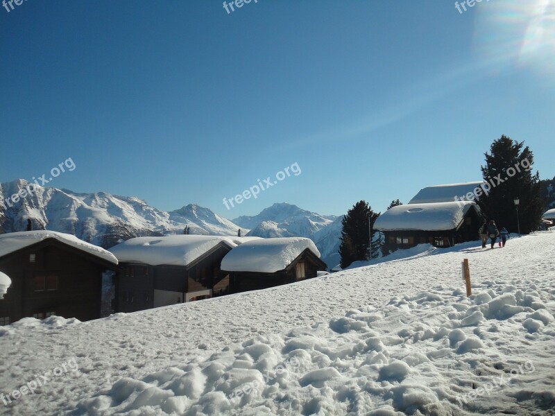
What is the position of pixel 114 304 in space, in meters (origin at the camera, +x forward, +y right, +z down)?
(26.77, -15.00, 8.82)

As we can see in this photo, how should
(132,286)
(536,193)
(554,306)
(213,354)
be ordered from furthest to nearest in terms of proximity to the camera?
(536,193) > (132,286) > (554,306) > (213,354)

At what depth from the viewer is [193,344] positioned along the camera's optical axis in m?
5.71

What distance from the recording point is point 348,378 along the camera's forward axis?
3.97 meters

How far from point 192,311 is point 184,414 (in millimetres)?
5206

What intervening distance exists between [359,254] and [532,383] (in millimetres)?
40619

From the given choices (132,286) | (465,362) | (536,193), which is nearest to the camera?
(465,362)

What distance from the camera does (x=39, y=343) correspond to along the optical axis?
6.09 meters

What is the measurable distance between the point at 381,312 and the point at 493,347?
2.58m

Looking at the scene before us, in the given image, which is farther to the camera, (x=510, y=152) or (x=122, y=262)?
(x=510, y=152)

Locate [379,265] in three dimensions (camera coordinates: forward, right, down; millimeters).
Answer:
(16406, 5758, 3259)

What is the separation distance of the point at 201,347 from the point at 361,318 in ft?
11.6

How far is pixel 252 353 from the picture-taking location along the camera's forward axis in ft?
16.3

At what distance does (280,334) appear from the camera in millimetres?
5898

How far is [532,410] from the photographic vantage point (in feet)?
10.2

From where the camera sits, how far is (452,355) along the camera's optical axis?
4457 mm

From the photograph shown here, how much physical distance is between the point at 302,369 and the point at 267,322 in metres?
2.63

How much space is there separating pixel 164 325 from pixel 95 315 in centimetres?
1400

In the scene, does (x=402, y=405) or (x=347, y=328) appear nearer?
(x=402, y=405)

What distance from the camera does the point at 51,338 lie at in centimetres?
636

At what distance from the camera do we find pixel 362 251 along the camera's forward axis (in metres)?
43.6

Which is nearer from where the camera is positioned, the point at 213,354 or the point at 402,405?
the point at 402,405

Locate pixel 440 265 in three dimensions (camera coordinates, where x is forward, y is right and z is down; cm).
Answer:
(1417, 791, 278)
